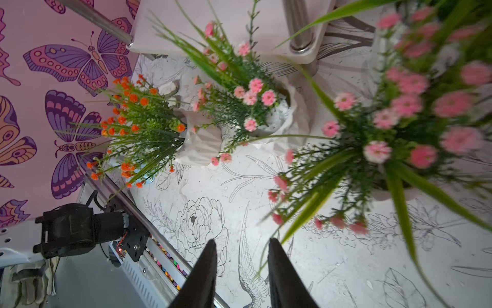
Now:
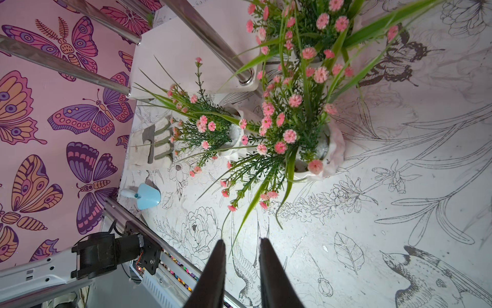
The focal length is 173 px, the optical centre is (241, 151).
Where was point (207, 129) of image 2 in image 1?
[259, 101]
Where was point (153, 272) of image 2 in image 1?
[136, 259]
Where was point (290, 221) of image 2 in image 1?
[325, 240]
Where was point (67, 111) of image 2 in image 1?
[50, 50]
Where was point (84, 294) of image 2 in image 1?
[53, 263]
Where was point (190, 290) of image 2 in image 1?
[178, 289]
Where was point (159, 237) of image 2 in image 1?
[148, 221]
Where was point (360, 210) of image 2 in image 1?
[431, 248]
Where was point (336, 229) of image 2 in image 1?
[390, 265]
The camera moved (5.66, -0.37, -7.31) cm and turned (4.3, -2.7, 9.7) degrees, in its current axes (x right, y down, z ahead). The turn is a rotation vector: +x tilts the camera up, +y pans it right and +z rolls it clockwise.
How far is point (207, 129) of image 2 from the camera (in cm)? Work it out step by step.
In image 1: (259, 101)
Lens distortion: small
Without the rotation = (259, 101) rotated by (-4.3, 2.7, -9.7) degrees = (259, 112)
Parallax in x = 259 - 207 = 52 px
Pixels from centre = 259 - 241 = 18 px
Depth = (focal length * move right - pixels from centre * move ahead) / parallax = (173 * 5.66 - 18 * (-7.31)) / 52 = (979.18 - (-131.58)) / 52 = 1110.76 / 52 = 21.4 cm
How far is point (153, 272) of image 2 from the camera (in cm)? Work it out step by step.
In image 1: (136, 259)
Lens distortion: small, but non-square pixels can throw off triangulation
Estimated depth ≈ 45.7 cm
